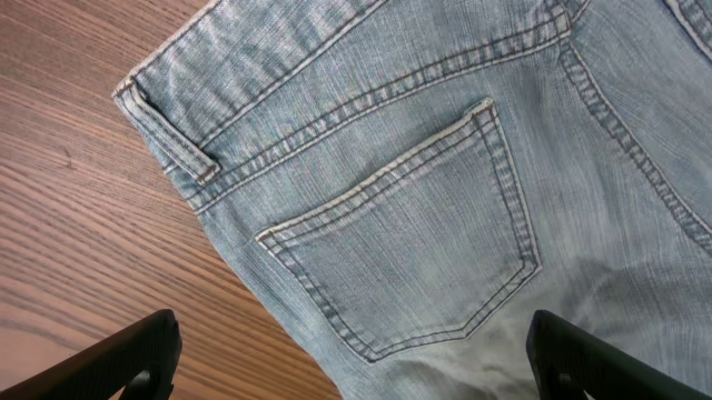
**Question:** What's the actual width across the back pocket at 408,256, in inches? Roughly is fine. Digits only.
**Answer:** 5

**Question:** Let me know the depth of the back pocket at 408,256. Report lengths in inches. Roughly is fine. Digits only.
**Answer:** 8

